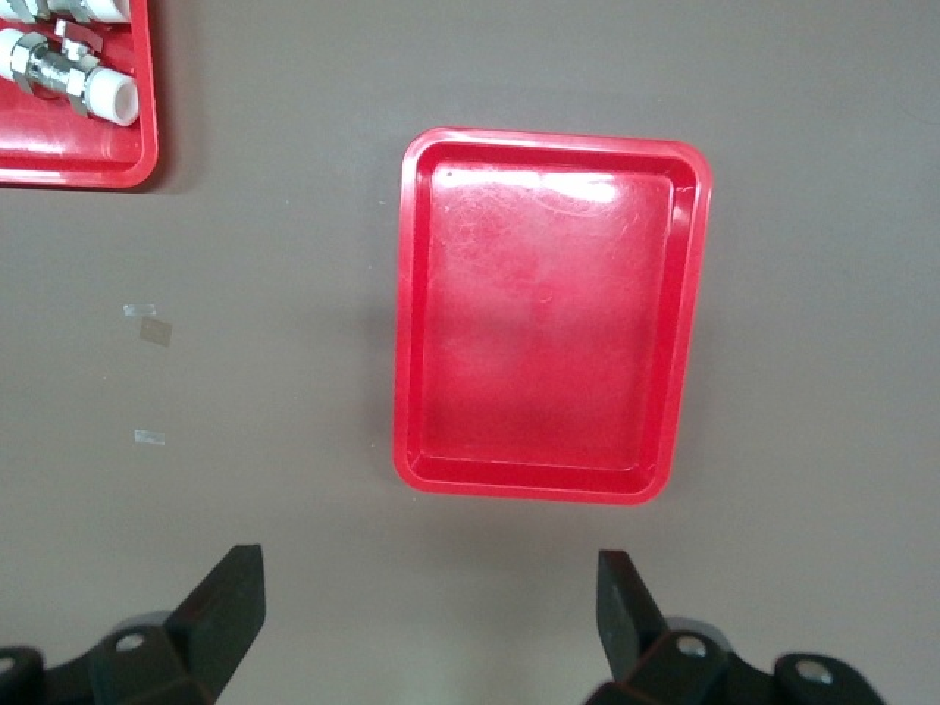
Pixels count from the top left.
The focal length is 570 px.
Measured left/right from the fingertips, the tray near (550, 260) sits 8.4 cm to the right.
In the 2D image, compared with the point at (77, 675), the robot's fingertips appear higher.
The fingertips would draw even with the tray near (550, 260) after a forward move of 37.1 cm.
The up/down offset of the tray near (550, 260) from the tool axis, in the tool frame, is 10.4 cm up.
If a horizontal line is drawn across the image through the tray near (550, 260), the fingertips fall below it.
